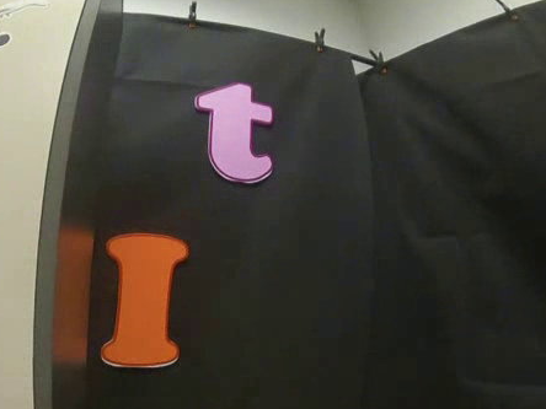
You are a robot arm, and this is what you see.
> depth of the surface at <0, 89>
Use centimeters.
29.1 centimeters.
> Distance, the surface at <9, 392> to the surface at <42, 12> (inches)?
17.3 inches.
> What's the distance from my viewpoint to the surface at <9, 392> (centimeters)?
23.5 centimeters.
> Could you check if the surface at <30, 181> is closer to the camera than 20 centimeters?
Nope.
